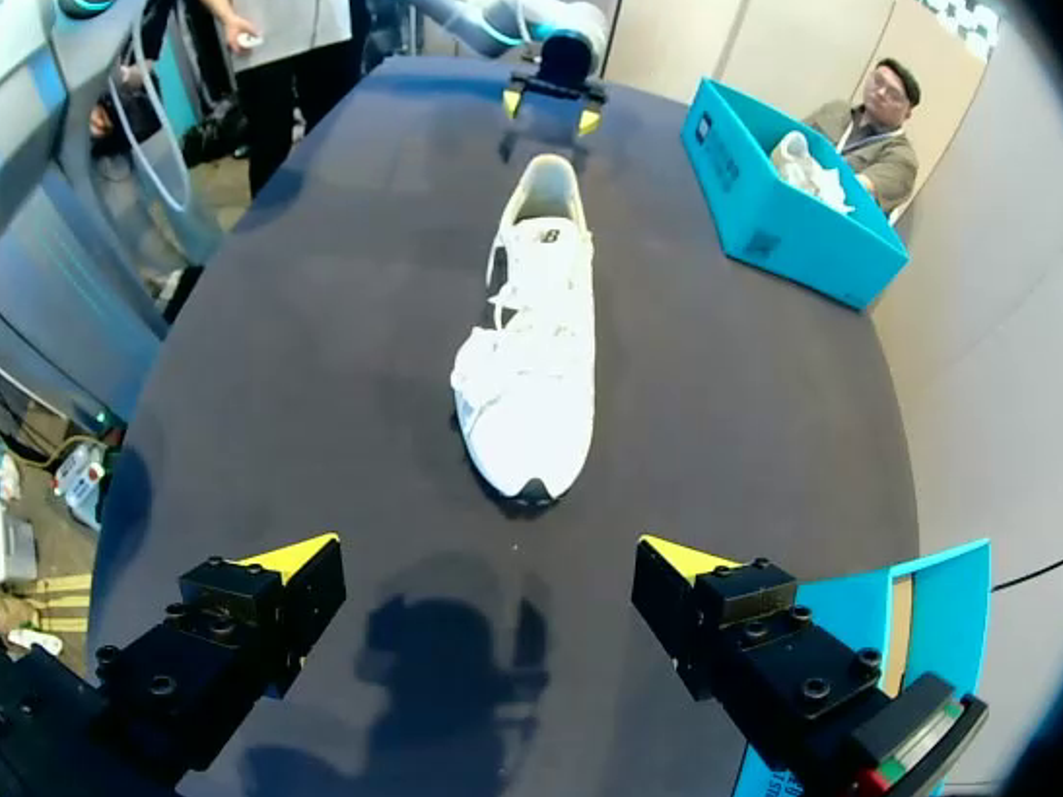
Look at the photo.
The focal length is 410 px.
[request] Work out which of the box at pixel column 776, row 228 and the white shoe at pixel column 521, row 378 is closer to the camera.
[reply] the white shoe
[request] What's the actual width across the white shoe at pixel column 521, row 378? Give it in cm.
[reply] about 9.0 centimetres
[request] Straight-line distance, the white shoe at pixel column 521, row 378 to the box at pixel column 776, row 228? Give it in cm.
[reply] about 40.8 centimetres
